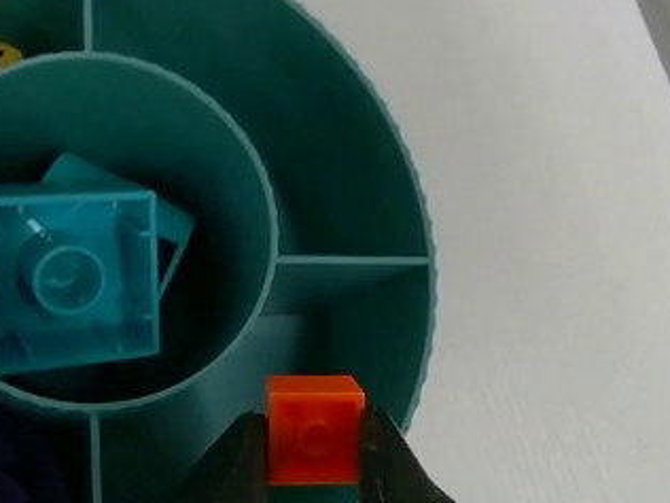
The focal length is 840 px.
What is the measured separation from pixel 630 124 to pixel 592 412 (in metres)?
0.120

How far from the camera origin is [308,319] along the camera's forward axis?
0.247 meters

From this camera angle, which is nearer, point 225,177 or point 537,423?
point 225,177

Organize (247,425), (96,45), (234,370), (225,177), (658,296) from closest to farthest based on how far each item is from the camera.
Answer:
1. (247,425)
2. (225,177)
3. (96,45)
4. (234,370)
5. (658,296)

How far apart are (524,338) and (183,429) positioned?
134mm

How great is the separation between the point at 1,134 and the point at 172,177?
0.035 m

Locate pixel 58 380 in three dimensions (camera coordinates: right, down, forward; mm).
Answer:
(-56, 26, 168)

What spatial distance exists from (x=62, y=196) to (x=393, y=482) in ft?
0.268

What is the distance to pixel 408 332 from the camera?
0.190 meters

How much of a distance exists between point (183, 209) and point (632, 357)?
207 millimetres

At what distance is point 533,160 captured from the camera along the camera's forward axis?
322 mm

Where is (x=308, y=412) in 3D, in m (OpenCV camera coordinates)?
(-0.004, 0.027, 0.140)

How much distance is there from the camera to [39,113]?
0.160m

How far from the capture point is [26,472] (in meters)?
0.171

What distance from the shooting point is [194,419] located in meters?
0.233

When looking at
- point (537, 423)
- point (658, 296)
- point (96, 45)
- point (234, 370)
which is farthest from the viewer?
point (658, 296)

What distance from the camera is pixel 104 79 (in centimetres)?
15.3

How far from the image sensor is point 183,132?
163 mm

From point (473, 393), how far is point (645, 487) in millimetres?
80

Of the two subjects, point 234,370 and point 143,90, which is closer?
point 143,90

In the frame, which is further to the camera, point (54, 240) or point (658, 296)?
point (658, 296)

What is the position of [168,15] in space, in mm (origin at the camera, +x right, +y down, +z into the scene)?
(-40, -56, 207)

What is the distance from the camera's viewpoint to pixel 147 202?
15.6cm
